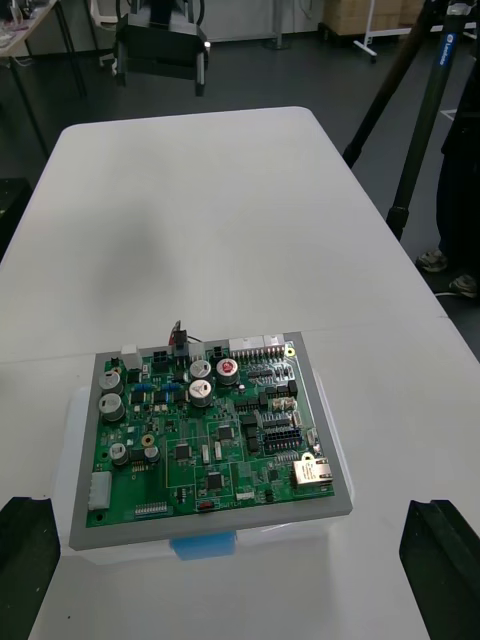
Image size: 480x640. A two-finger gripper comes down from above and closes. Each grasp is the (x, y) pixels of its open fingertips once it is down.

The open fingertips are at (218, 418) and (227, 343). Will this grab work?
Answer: No

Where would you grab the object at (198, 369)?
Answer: [[200, 354], [208, 422]]

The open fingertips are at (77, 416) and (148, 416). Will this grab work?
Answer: Yes

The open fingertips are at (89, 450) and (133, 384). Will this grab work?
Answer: No

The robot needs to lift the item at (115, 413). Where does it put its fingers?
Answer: [[92, 415], [134, 406]]

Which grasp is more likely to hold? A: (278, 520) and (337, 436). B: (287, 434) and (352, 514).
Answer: A

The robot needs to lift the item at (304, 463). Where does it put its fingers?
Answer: [[304, 449], [315, 504]]

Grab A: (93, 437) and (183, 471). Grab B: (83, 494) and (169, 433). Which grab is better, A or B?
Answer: A

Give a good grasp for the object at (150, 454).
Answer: [[128, 437], [137, 475]]

